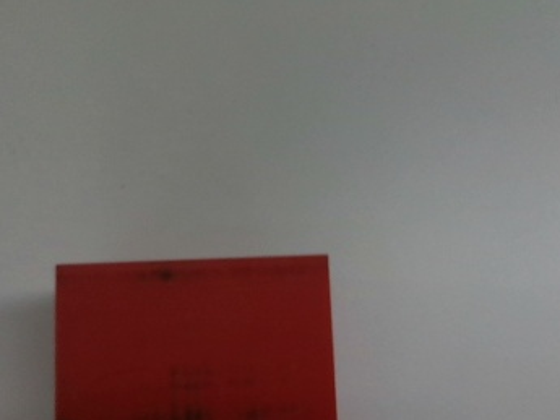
### Has the red cube near (198, 391) got more than 8 inches of space between it and the camera?
A. Yes
B. No
B.

### Could you figure out which of point (104, 12) and point (174, 375) is farther away?
A. point (174, 375)
B. point (104, 12)
B.

### Less than 13 inches between the lens and point (195, 98)?
A. Yes
B. No
A.

